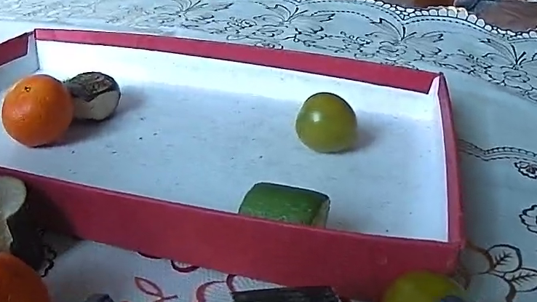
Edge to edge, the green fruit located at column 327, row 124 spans 3.3 cm.
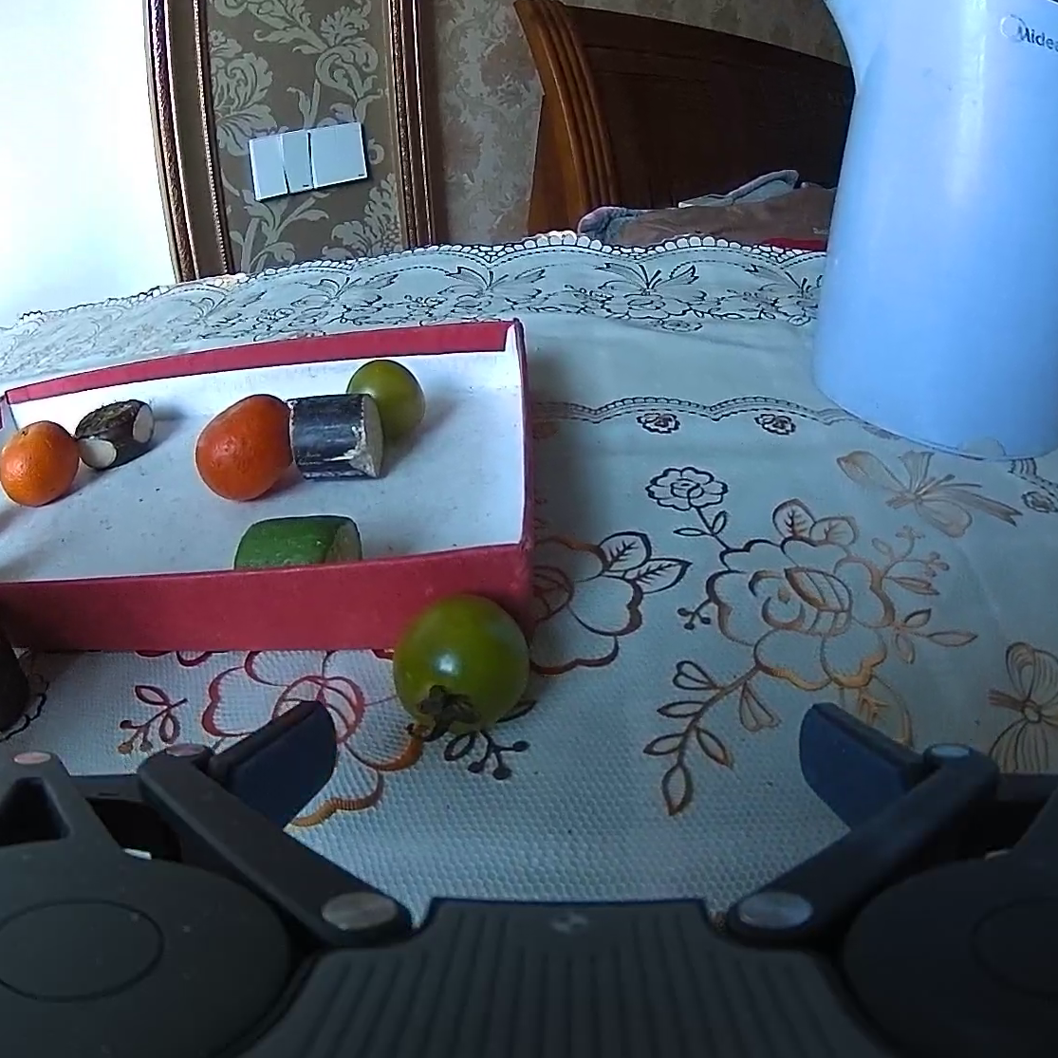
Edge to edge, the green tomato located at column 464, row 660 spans 3.3 cm.
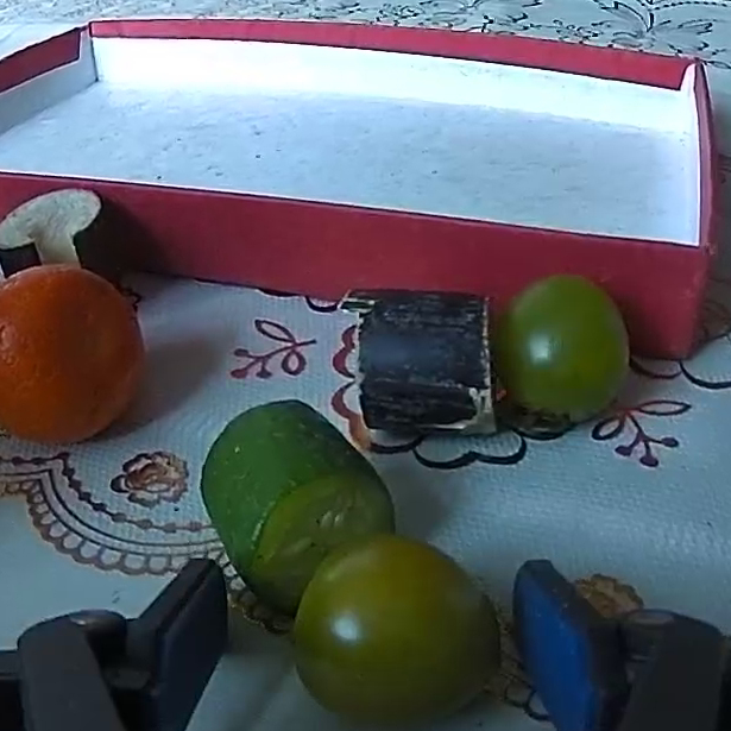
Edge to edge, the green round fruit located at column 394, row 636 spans 3.3 cm.
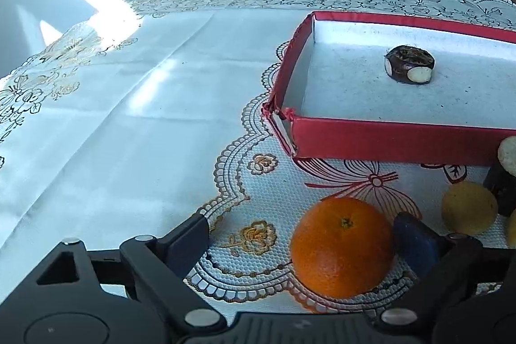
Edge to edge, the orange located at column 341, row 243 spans 4.2 cm.
